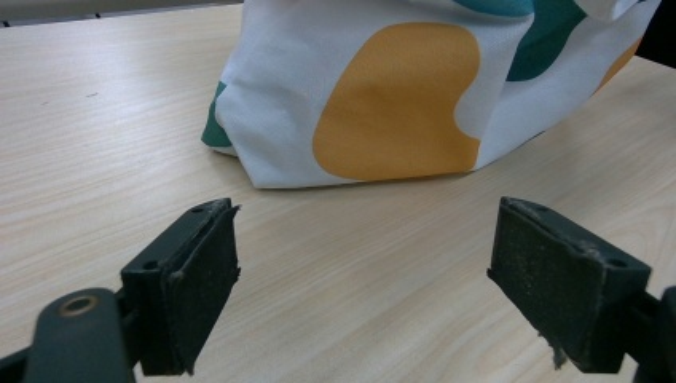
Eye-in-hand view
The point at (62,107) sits 272 mm from the camera.
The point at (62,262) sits 173 mm from the camera.
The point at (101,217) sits 196 mm from the camera.
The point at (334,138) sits 205 mm from the camera.
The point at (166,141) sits 252 mm from the camera.
